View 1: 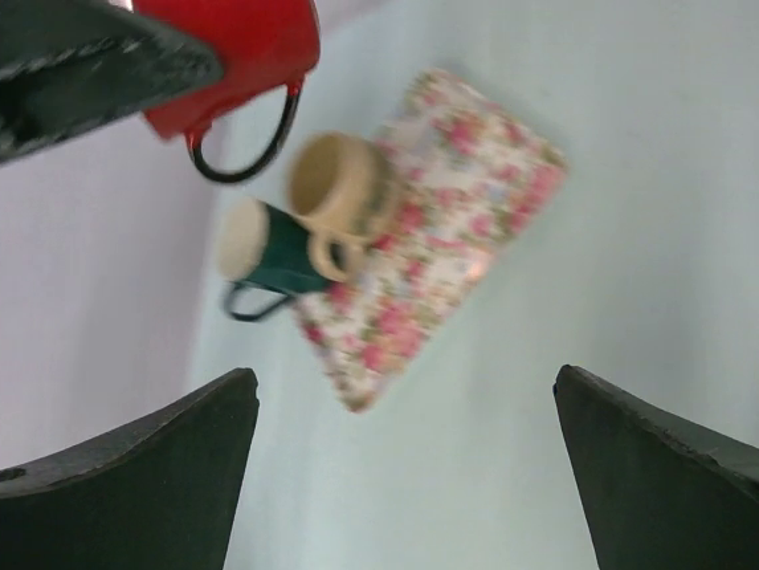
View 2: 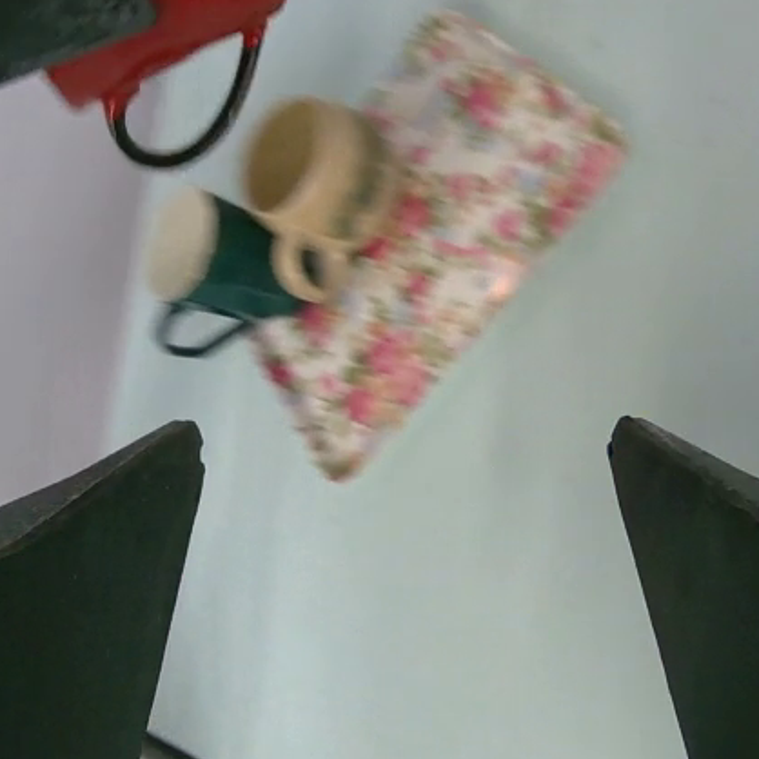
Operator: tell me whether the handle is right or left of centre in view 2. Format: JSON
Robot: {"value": "left"}
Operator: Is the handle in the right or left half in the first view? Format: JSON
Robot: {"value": "left"}
